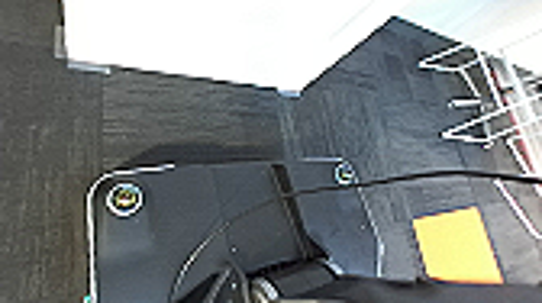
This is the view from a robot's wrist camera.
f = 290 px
Q: Where in the image can you see the bright orange square? (Use 'absent' if it's out of view.)
A: x=456, y=249
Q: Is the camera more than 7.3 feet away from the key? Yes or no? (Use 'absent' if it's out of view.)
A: absent
